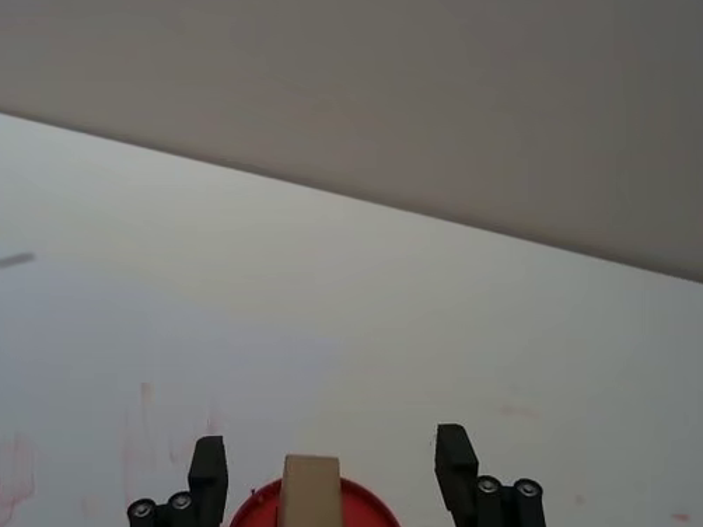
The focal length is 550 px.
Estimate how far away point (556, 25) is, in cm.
34.7
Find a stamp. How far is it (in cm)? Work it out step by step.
Position in the image: (311, 509)
Opposite edges: (279, 511), (342, 511)
Apparent size = 342 − 279 = 63 px
Physical size ≈ 1.9 cm
Distance = focal length × physical size / apparent size = 550 × 1.9 / 63 = 16.6 cm
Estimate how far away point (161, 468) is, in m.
0.227
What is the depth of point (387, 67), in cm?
39.3
